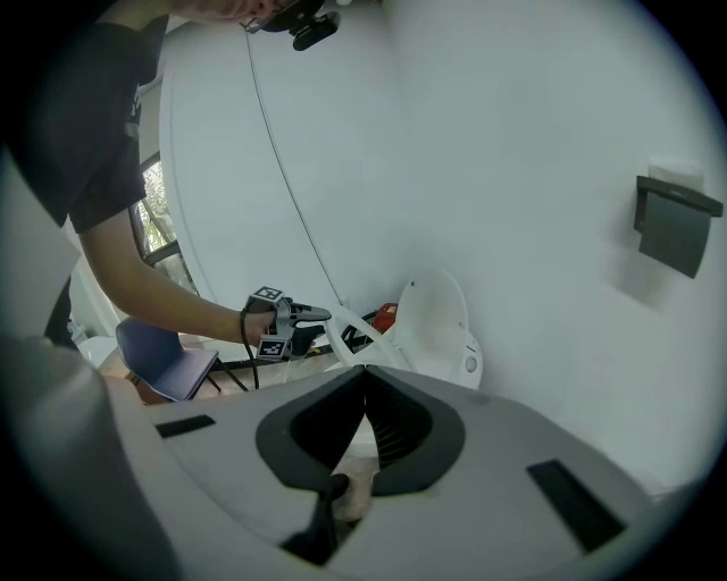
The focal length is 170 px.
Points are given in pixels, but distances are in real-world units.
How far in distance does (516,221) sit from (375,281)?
896mm

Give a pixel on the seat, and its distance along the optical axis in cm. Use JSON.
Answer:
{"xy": [352, 337], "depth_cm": 127.0}

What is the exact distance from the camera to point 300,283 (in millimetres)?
1112

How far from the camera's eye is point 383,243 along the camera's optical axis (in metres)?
1.116

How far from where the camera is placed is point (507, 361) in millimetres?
551

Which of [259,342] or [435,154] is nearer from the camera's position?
[259,342]

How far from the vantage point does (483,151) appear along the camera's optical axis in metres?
0.479

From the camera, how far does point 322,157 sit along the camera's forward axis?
2.815 ft

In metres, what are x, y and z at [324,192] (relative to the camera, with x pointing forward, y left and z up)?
(0.939, 0.250, 0.561)

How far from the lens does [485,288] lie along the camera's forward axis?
64.2 centimetres

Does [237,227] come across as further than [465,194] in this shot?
Yes

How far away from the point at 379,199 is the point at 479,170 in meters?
0.605

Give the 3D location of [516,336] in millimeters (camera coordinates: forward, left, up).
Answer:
(514, -565, -190)

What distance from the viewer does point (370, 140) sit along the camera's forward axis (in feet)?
2.830

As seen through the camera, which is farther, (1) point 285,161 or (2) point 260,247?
(2) point 260,247

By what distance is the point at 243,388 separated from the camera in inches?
36.65

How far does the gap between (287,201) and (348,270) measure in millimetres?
579

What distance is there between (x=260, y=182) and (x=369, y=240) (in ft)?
2.538
